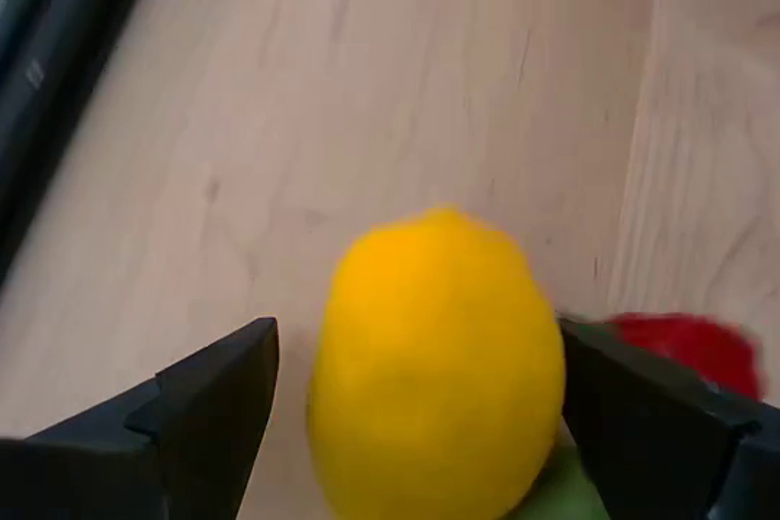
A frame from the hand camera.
Seen from the reverse side of a transparent slide of this photo, which side of the red pepper seen at (702, 344) is the lemon on: left or right? Answer: right
Suppose an object were set at the exact midpoint of the red pepper seen at (702, 344) and the lemon. Would it show up right of the red pepper seen at (702, 344) in the image? Answer: no
